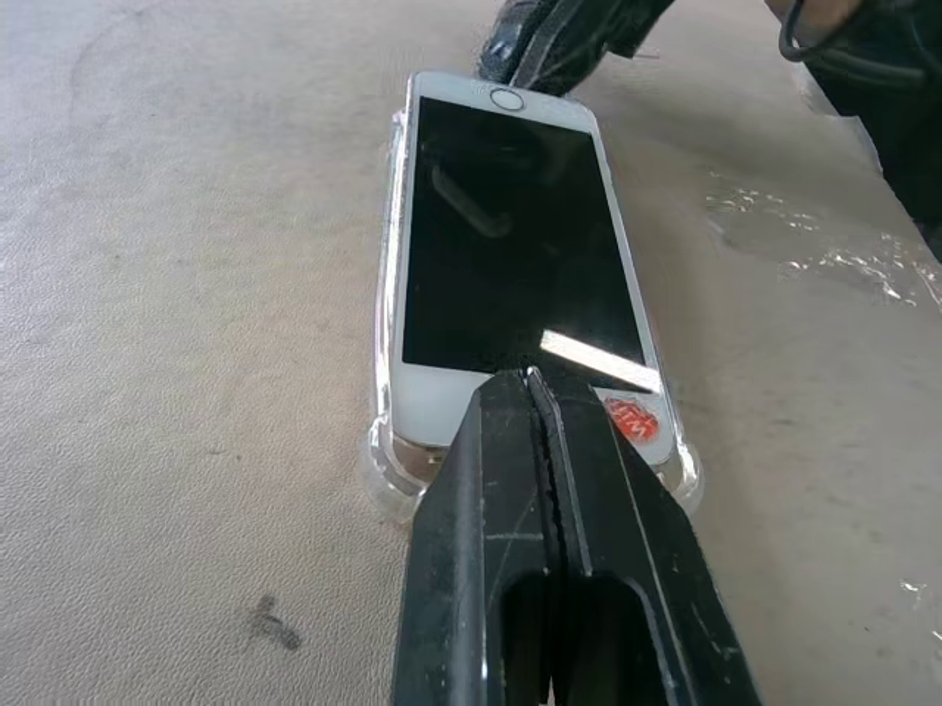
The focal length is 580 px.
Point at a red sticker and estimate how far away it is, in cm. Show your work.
Pixel: (639, 425)
Opposite edges: (613, 399), (654, 439)
Size in the image = √((654 - 613)² + (439 - 399)²) = 57 px
Actual size ≈ 1.1 cm
Depth = focal length × actual size / size in the image = 580 × 1.1 / 57 = 11.2 cm
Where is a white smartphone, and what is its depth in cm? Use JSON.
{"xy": [508, 287], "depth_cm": 12.7}
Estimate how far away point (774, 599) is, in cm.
10.3
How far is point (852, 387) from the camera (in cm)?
14.9
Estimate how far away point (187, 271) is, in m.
0.124
